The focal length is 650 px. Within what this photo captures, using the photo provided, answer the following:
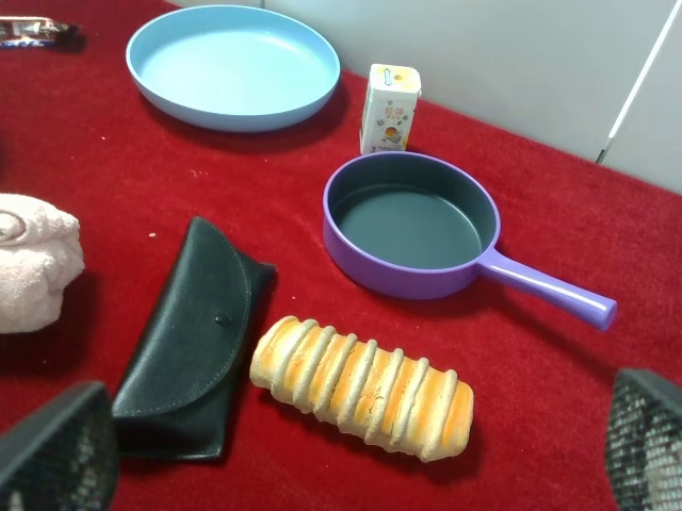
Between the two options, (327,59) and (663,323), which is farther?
(327,59)

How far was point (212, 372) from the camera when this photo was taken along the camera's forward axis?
414mm

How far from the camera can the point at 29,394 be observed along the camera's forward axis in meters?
0.419

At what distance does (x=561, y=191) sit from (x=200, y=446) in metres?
0.425

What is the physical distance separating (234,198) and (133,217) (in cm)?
8.6

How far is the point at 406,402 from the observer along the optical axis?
40.4 cm

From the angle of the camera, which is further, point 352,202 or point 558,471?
point 352,202

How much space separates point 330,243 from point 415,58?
1.000 feet

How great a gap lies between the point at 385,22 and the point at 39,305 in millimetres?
480

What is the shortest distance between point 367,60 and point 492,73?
0.147 meters

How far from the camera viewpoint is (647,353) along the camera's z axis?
50.9cm

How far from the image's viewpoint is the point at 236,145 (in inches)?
24.48

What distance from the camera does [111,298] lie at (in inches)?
18.84

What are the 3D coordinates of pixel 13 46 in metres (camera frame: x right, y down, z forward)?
(-0.345, -0.221, 0.686)

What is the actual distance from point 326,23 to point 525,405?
1.616 feet

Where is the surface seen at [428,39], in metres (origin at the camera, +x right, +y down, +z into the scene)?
(0.093, -0.235, 0.706)

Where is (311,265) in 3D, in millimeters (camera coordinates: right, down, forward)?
(-25, 7, 526)

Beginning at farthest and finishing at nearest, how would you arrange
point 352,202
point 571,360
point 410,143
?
1. point 410,143
2. point 352,202
3. point 571,360

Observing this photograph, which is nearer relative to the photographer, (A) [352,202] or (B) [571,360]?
(B) [571,360]

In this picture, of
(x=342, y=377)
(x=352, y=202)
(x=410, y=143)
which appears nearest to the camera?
(x=342, y=377)

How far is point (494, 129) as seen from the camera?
2.294 ft

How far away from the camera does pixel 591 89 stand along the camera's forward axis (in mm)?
665

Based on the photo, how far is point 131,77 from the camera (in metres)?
0.621
